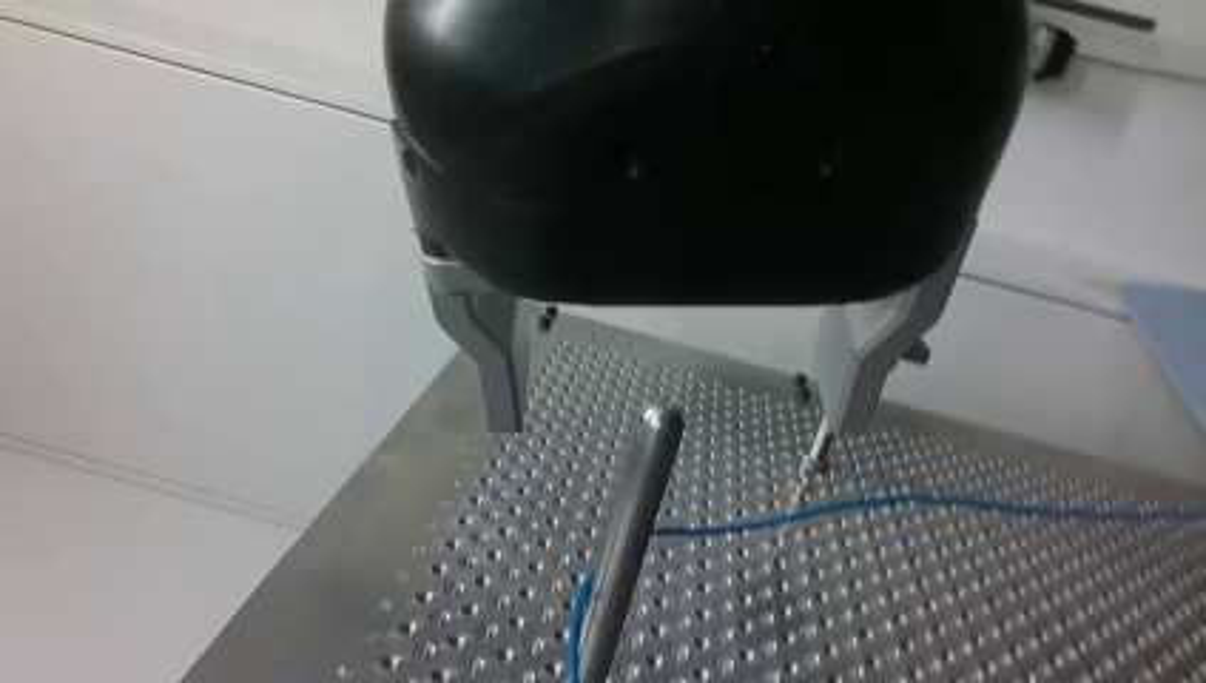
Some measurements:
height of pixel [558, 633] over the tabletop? It's 0.0 centimeters up.
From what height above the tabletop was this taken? It's 25.0 centimeters up.
